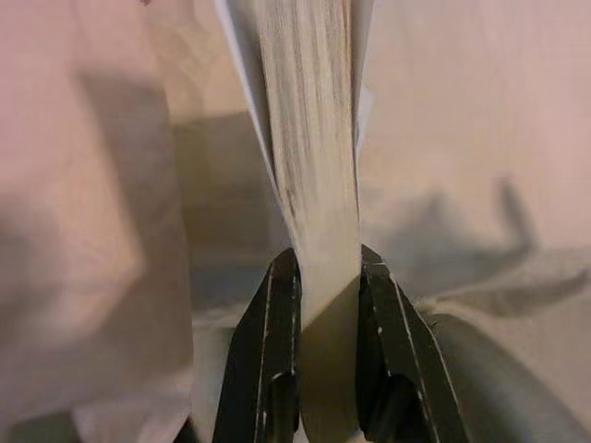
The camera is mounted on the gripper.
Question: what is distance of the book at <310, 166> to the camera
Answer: 7.9 cm

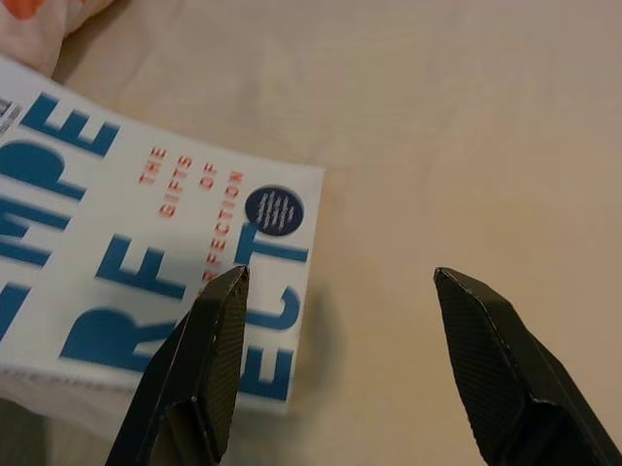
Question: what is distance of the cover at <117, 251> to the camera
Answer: 17.9 cm

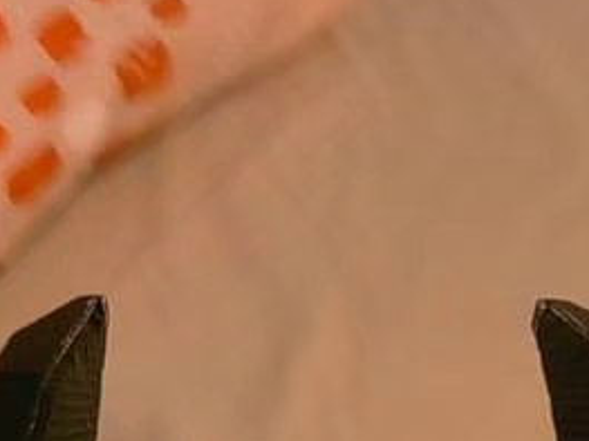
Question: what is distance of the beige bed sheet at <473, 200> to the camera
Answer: 60.1 cm

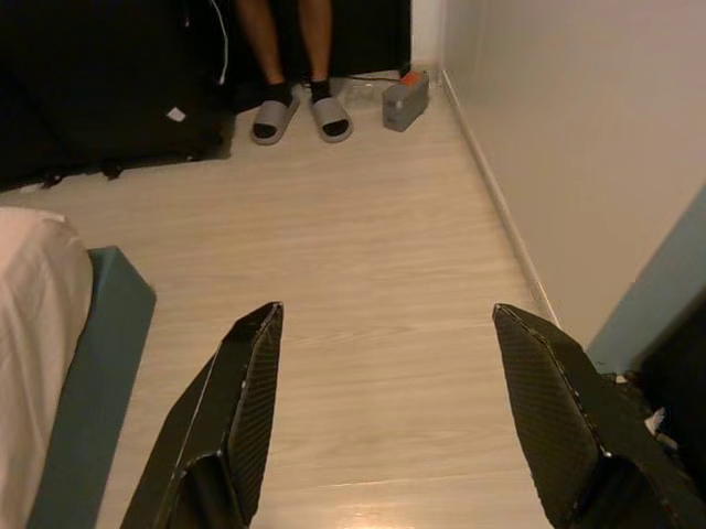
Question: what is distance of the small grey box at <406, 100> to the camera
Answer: 134.5 cm

